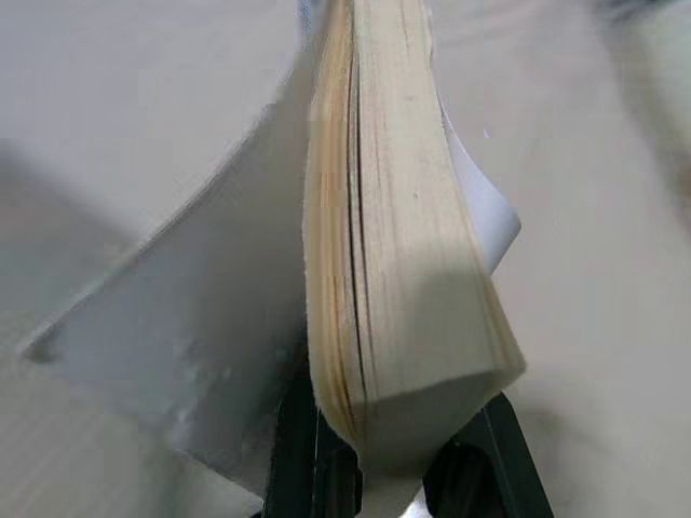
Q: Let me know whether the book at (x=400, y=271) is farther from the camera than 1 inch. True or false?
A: True.
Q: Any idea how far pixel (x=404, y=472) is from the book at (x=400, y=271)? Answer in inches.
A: 1.4
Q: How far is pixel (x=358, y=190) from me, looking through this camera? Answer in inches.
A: 2.7
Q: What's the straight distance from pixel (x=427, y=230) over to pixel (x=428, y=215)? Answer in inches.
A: 0.1
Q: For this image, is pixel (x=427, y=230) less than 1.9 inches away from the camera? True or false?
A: False.
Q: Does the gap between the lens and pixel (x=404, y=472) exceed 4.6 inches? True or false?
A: False.
